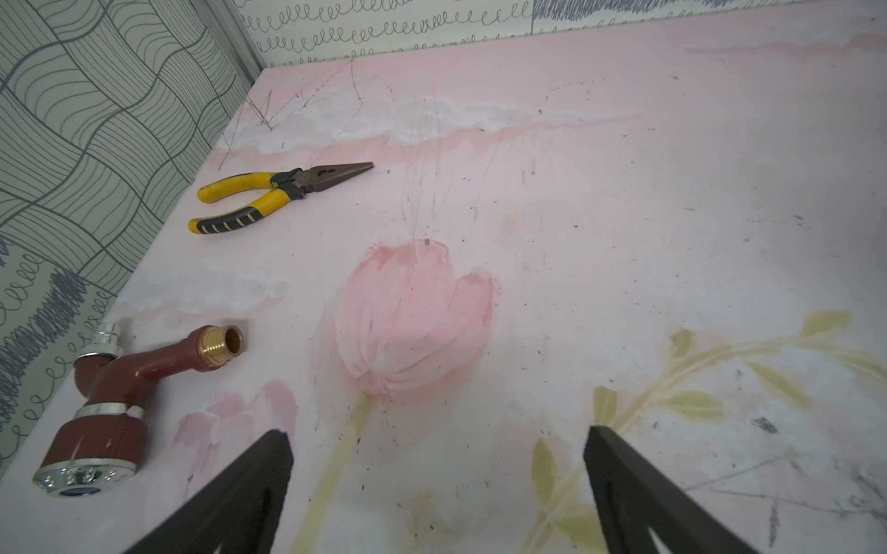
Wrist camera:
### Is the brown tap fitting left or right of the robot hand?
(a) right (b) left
b

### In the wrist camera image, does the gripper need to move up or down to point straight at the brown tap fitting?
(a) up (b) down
b

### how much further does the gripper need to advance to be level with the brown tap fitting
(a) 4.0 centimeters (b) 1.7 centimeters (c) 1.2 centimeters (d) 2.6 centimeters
a

